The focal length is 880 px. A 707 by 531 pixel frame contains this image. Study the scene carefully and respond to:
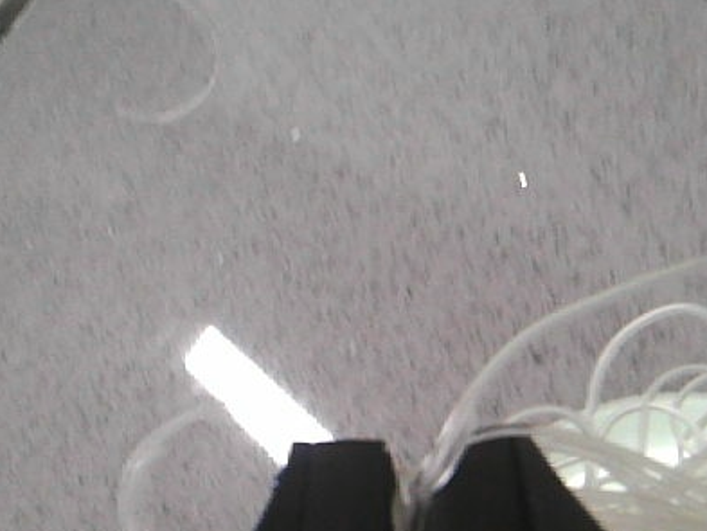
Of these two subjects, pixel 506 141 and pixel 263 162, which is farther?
pixel 263 162

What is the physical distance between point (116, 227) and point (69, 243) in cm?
5.1

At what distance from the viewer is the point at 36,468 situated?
0.531 meters

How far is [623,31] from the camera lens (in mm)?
411

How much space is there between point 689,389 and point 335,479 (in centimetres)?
23.6

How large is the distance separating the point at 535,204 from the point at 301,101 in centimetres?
20.1

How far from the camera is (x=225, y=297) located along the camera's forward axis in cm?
49.8

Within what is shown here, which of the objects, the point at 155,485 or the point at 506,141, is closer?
the point at 506,141

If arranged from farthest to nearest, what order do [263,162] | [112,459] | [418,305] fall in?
[263,162]
[112,459]
[418,305]

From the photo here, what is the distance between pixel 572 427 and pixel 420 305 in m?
0.103

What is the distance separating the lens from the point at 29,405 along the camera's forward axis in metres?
0.568

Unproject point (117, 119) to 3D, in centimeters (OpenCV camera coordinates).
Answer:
(-17.8, -11.0, 67.9)

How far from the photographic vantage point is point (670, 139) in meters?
0.367

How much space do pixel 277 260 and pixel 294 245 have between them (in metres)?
0.012

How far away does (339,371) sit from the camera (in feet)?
1.375

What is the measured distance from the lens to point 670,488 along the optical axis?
293mm

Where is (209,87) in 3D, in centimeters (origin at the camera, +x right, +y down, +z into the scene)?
(-9.9, -12.3, 61.8)

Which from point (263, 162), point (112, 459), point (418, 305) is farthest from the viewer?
point (263, 162)

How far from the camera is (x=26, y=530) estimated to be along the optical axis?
0.510 metres

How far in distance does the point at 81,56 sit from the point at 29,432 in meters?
0.367

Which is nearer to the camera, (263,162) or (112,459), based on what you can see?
(112,459)

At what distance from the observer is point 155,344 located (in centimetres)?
51.7

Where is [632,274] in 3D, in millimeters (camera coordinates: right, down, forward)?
(111, 4, 347)
